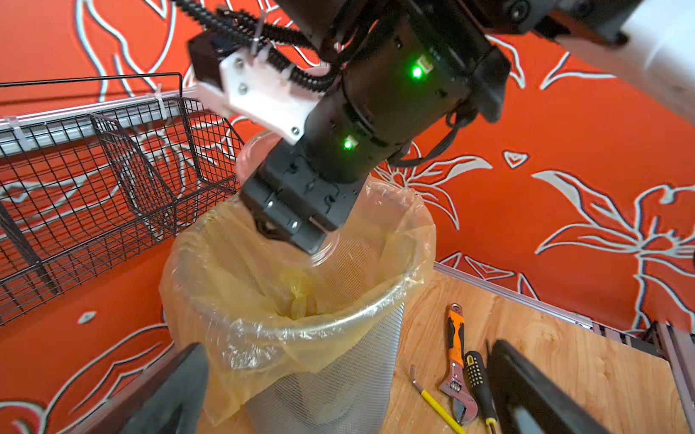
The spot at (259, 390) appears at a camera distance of 0.242 meters.
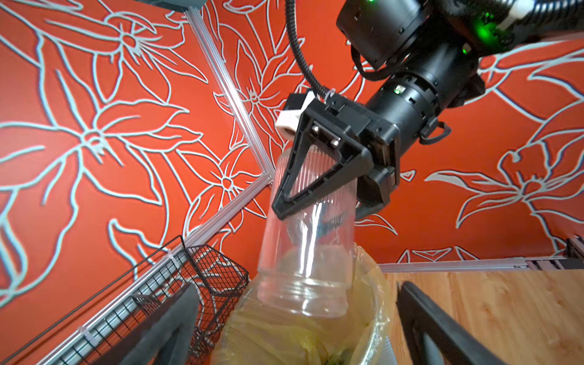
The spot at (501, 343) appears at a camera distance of 0.395 meters.
